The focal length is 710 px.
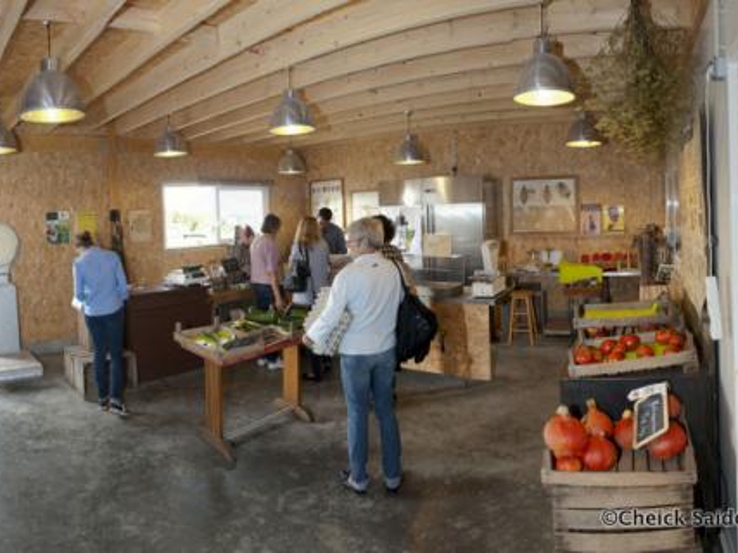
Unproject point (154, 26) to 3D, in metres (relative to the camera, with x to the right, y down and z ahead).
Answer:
(-1.49, -1.73, 4.86)

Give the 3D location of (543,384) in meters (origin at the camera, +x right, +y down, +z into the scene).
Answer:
(1.67, 1.04, 6.84)

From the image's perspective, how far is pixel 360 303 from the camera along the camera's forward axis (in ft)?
13.4

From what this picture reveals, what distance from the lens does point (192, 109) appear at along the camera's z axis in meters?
8.42

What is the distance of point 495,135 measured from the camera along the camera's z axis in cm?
1037

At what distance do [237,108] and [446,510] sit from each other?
205 inches

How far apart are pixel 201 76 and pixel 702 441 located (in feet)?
17.5

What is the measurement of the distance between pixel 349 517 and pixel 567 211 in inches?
277

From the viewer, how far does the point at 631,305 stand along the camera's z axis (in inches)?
190

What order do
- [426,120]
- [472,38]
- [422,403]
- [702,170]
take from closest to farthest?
[702,170], [472,38], [422,403], [426,120]

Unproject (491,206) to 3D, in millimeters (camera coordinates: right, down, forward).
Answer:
(1765, -1010, 10247)

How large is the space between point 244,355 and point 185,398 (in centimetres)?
192

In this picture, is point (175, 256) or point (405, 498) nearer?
point (405, 498)

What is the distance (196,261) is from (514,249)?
484 centimetres

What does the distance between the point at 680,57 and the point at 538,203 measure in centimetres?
640

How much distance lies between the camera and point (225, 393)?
6765mm

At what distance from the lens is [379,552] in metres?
3.61

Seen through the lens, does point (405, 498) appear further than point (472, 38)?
No

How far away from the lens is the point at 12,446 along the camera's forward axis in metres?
5.33

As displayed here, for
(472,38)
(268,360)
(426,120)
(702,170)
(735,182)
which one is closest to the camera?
(735,182)

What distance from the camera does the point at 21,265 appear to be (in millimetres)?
9090

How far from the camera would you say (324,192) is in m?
12.4

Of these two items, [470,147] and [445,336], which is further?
[470,147]
